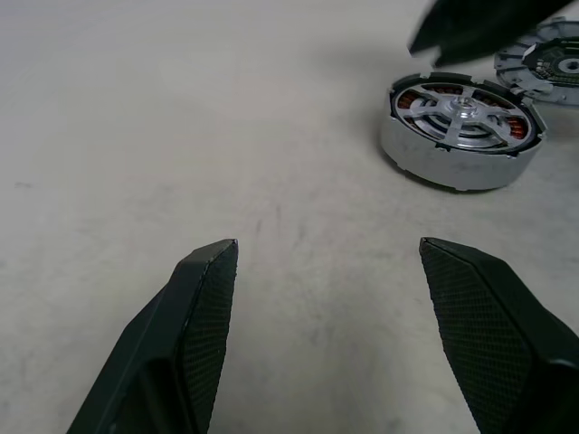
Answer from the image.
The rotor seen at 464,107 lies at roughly 21 centimeters from the camera.
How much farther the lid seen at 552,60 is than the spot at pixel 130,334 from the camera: 17 centimeters.
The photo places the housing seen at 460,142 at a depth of 20 centimeters.
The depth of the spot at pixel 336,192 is 21 centimeters.
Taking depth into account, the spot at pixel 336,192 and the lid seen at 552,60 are 17 centimeters apart.
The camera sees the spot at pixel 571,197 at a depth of 21 centimeters.
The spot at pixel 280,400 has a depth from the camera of 13 centimeters.
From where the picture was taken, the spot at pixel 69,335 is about 14 centimeters away.
